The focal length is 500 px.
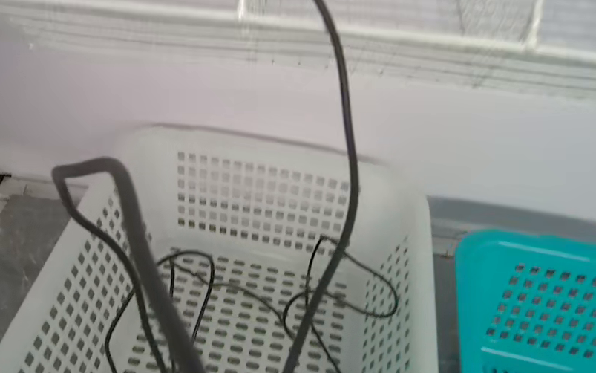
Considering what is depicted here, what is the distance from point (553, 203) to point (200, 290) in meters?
0.34

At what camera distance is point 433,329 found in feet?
1.11

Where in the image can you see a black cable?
(348, 125)

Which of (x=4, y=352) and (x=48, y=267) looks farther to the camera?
(x=48, y=267)

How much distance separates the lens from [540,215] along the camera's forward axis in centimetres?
51.1

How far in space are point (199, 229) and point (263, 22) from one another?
314mm

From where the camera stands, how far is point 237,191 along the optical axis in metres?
0.45

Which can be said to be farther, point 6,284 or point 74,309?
point 6,284

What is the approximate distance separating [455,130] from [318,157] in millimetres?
122

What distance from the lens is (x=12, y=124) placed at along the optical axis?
48.2 cm

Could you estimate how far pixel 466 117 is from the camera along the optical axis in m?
0.44

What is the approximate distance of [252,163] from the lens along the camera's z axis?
431 millimetres

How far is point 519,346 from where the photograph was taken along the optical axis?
0.44m

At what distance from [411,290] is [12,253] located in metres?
0.36

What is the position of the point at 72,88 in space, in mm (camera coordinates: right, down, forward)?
(-213, -86, 445)

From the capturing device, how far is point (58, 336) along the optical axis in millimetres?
341

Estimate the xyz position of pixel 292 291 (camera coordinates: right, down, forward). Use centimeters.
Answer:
(-0.8, 8.6, 45.7)
